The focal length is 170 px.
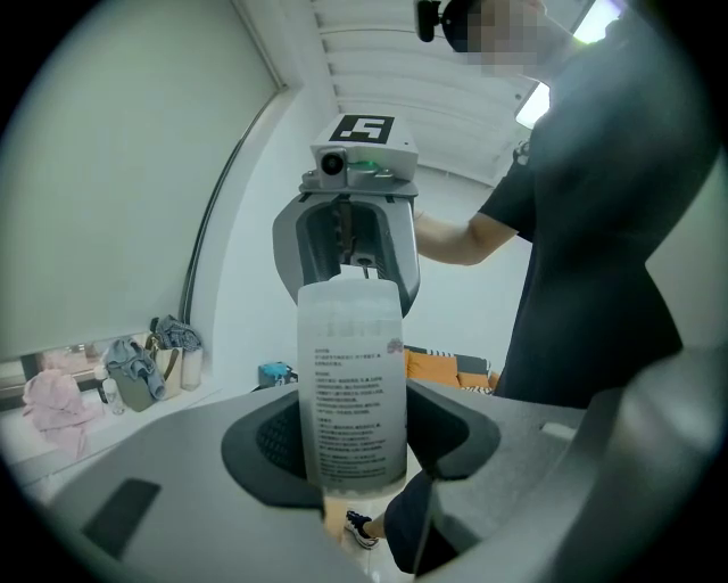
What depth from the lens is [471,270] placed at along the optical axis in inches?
70.63

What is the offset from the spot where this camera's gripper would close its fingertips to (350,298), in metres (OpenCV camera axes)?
(-0.014, -0.050, -0.033)

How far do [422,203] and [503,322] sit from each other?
5.725 feet

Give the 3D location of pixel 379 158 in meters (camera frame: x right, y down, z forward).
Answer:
(0.013, -0.109, 0.120)

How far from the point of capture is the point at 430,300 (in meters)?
1.814

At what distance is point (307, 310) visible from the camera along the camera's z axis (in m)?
0.079

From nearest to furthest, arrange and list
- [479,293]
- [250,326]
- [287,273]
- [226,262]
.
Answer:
[287,273], [226,262], [250,326], [479,293]

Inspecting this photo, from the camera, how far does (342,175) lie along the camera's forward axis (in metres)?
0.121

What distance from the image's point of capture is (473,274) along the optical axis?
1789 millimetres

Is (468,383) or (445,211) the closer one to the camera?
(468,383)

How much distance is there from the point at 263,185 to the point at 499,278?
8.275ft

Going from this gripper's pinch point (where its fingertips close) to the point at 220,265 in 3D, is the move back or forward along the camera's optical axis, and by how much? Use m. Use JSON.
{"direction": "forward", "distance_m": 0.707}

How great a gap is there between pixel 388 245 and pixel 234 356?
1.369 metres

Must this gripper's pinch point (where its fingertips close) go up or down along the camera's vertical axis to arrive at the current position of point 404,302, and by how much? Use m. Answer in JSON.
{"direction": "up", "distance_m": 0.048}

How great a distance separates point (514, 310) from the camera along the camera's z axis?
172.6 cm

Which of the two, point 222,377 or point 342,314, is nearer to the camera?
point 342,314

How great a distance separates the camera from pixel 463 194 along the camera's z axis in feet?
5.995

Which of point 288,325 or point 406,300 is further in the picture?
point 288,325

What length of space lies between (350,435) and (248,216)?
4.070ft

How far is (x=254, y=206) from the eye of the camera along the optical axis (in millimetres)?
941

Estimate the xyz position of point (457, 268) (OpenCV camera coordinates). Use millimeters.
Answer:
(1077, -275, 1809)

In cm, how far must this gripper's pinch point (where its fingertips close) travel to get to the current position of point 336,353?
5.1

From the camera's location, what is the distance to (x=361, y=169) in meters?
0.121

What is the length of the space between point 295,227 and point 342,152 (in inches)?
2.81

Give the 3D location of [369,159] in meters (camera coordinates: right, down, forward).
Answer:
(0.005, -0.110, 0.122)

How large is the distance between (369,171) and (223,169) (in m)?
1.376

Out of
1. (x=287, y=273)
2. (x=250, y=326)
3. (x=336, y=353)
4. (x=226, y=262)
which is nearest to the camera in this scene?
(x=336, y=353)
